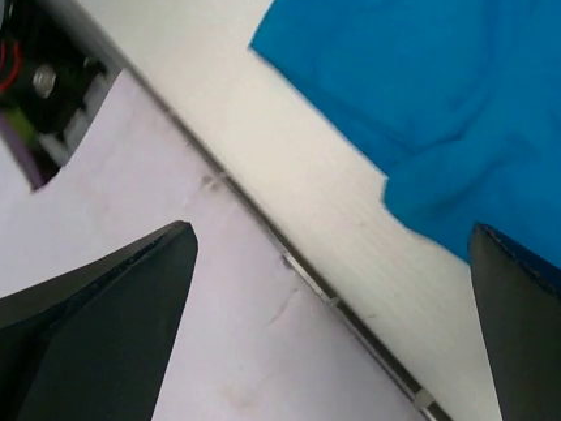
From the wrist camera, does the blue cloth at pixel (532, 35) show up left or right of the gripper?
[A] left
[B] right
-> [B]
